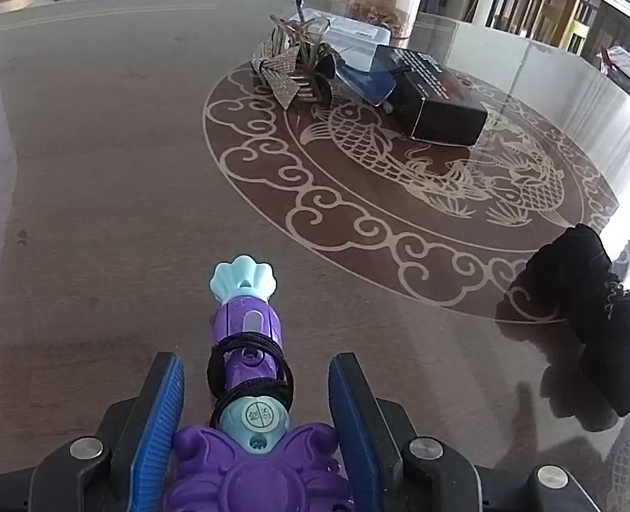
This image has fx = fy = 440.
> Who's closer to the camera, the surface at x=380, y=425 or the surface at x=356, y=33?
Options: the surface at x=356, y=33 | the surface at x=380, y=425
the surface at x=380, y=425
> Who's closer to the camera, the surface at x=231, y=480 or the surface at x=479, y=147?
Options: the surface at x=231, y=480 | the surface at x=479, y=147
the surface at x=231, y=480
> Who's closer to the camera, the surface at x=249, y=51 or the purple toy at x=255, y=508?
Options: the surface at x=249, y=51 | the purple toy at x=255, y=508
the purple toy at x=255, y=508
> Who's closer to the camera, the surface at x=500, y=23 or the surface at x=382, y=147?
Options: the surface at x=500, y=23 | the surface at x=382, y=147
the surface at x=382, y=147
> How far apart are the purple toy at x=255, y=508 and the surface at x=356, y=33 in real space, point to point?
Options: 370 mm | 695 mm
370 mm
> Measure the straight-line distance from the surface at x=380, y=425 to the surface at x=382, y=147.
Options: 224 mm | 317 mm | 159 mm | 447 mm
224 mm
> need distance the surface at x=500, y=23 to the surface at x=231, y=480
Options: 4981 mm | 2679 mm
2679 mm
